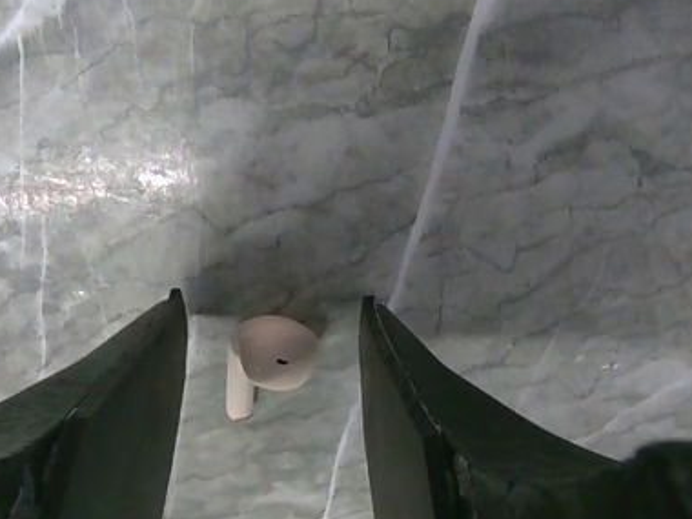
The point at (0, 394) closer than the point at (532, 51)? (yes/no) No.
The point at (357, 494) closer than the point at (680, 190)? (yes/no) No.
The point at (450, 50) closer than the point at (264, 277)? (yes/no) Yes.
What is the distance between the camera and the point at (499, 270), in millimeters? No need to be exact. 146
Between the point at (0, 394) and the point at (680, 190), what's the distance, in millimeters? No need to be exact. 156
